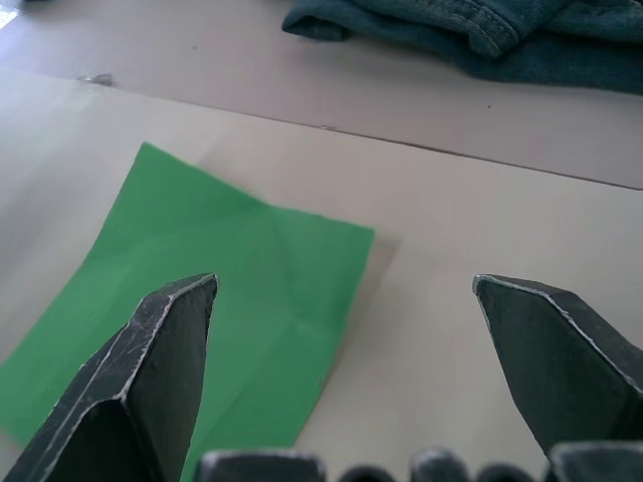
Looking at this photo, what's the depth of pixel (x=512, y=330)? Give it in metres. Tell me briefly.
The distance from the camera to pixel (x=512, y=330) is 0.086 meters.
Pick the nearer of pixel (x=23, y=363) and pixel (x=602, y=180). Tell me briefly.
Out of pixel (x=23, y=363) and pixel (x=602, y=180), closest to the camera is pixel (x=602, y=180).
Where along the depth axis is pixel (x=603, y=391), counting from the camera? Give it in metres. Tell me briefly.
Pixel (x=603, y=391) sits 0.060 meters from the camera.
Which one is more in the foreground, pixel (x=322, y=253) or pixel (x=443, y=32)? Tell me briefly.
Of pixel (x=443, y=32) and pixel (x=322, y=253), the one nearer the lens is pixel (x=322, y=253).
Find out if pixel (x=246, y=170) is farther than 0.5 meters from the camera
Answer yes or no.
No.
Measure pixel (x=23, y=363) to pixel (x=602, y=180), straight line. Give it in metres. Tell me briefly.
The Euclidean distance from pixel (x=23, y=363) to pixel (x=602, y=180) measures 0.314 meters.
